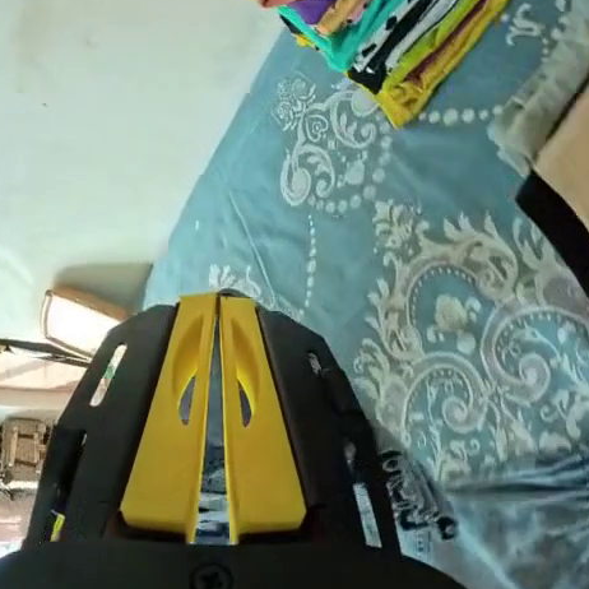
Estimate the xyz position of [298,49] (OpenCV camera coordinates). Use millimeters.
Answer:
(29, -454, 587)

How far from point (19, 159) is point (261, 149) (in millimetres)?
607

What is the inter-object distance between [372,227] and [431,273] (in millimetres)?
103

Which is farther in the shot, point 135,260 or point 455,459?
point 135,260

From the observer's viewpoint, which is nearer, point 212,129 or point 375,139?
point 375,139

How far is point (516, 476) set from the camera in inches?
10.11

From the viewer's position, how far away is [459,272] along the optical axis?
334 mm

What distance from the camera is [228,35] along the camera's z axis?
24.47 inches

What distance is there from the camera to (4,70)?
19.36 inches

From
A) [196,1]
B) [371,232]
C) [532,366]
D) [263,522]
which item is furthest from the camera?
[196,1]

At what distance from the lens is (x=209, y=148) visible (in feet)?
2.73

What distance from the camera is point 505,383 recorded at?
0.28m

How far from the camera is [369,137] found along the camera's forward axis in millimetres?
447

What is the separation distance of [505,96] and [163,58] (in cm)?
64.1

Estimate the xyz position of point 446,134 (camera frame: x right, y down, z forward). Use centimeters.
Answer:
(17.0, -16.9, 35.7)

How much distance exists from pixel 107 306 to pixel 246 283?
0.73 m

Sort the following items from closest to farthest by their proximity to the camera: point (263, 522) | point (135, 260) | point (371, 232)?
point (263, 522), point (371, 232), point (135, 260)

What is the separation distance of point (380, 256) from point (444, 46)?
0.25 metres

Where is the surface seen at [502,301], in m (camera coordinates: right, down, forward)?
(0.187, 0.005, 0.297)

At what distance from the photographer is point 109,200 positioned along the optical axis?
34.21 inches

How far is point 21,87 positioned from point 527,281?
3.000 feet

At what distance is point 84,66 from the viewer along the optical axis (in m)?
0.57

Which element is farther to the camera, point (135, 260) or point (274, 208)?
point (135, 260)
